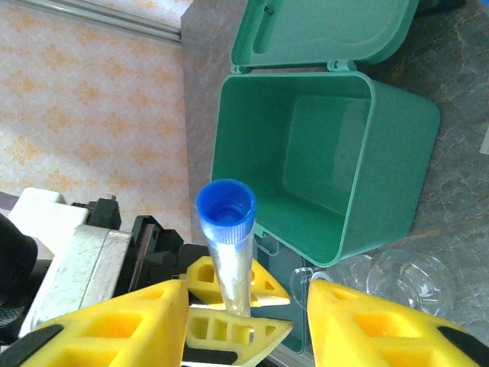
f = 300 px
* **left or right from the jaws to the open case near <320, 160>:** Right.
* **the open case near <320, 160> along-axis offset from the gripper tips:** 30.5 centimetres.
